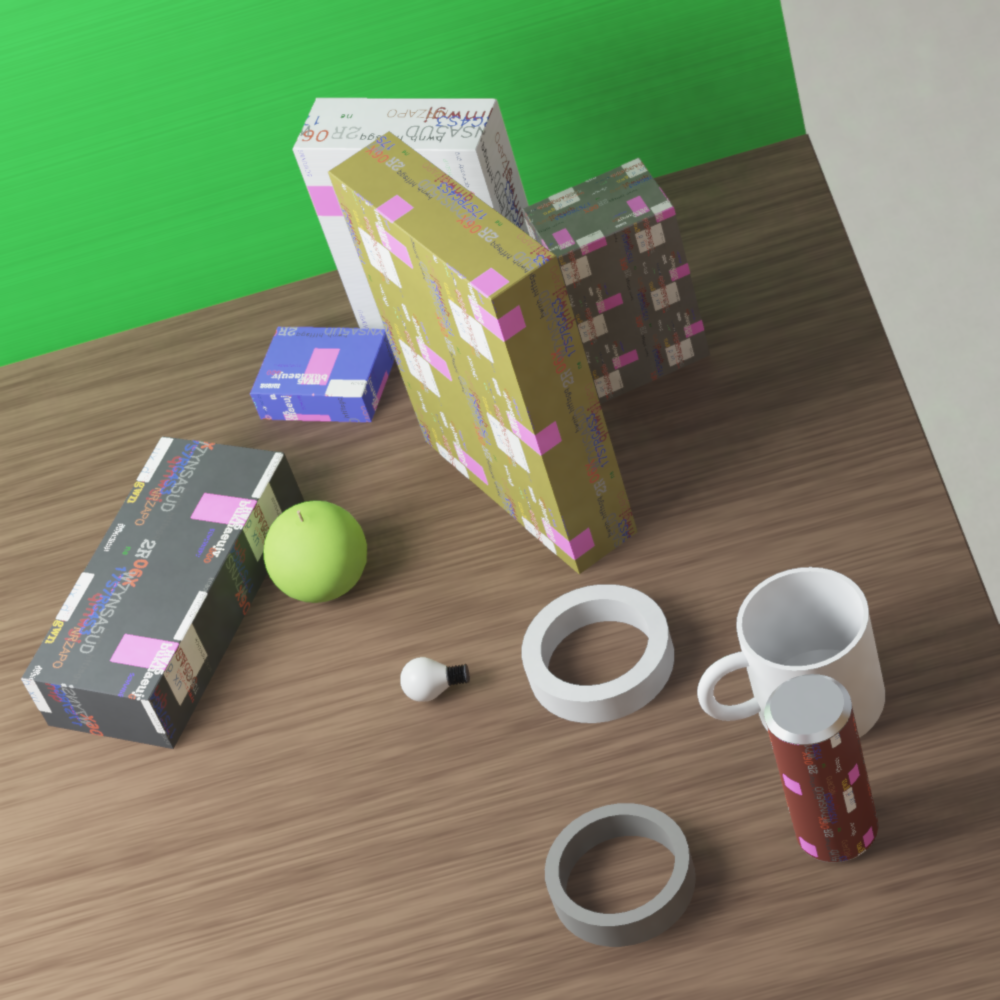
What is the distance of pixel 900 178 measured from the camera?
133.18 inches

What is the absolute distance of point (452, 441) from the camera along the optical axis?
6.629ft

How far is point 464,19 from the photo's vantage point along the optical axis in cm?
220.6

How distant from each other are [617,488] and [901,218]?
4.920ft

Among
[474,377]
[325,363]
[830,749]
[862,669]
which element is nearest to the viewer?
[830,749]

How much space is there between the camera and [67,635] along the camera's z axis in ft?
6.401

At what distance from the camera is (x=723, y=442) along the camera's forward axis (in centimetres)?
200.9

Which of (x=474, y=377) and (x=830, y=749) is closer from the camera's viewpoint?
(x=830, y=749)

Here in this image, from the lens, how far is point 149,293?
2.354 m

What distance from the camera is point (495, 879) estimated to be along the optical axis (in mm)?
1794

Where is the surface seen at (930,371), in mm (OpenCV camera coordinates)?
(494, -147, 3154)

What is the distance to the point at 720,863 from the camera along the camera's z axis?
5.781 feet

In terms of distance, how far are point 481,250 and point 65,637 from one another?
425 millimetres

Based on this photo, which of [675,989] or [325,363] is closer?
[675,989]

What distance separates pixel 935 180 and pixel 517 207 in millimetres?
1413

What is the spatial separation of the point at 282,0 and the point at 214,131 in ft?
0.448

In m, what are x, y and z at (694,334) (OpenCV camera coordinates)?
(0.145, -0.124, 2.051)
